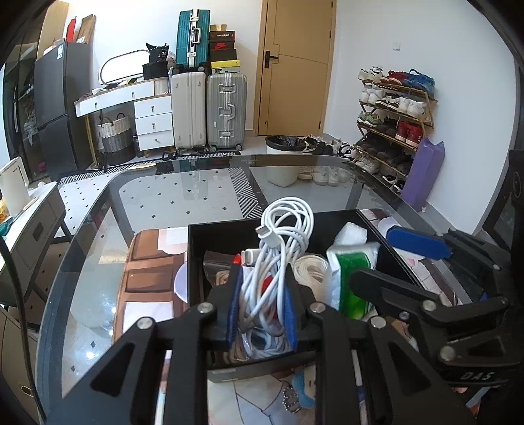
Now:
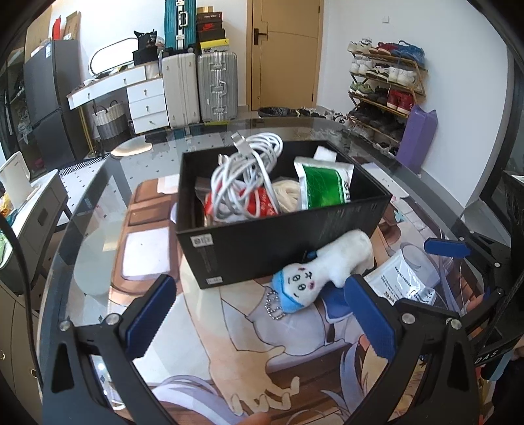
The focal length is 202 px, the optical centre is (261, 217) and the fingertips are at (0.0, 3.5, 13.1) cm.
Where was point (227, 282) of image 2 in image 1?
[242, 377]
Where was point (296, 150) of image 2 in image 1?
[323, 222]
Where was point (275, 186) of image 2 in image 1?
[297, 263]
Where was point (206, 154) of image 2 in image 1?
[217, 226]
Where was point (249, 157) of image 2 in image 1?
[278, 249]
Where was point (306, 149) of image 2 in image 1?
[333, 220]
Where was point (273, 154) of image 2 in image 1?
[304, 238]
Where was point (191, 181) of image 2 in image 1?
[199, 255]
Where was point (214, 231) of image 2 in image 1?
[238, 365]
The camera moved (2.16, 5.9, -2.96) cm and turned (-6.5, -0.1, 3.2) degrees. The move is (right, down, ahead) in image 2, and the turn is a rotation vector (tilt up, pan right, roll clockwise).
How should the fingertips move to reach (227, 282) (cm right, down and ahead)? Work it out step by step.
In image 1: (242, 377)
Lens distortion: too large to triangulate
Depth by eye ≈ 16.5 cm
Right of the camera ≈ -2.9 cm
Down from the camera ≈ 5.6 cm
Offset = (right, down, depth) - fingertips = (-2.9, 5.6, 16.5) - (0.0, 3.5, 13.1) = (-2.9, 2.1, 3.4) cm
Between the fingers? no
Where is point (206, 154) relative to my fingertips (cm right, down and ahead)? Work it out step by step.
In image 1: (217, 226)
Lens distortion: too large to triangulate
Depth by eye ≈ 20.1 cm
Right of the camera ≈ -5.8 cm
Down from the camera ≈ -6.7 cm
Offset = (right, down, depth) - fingertips = (-5.8, -6.7, 20.1) - (0.0, 3.5, 13.1) = (-5.8, -10.2, 7.0) cm
Between the fingers? no
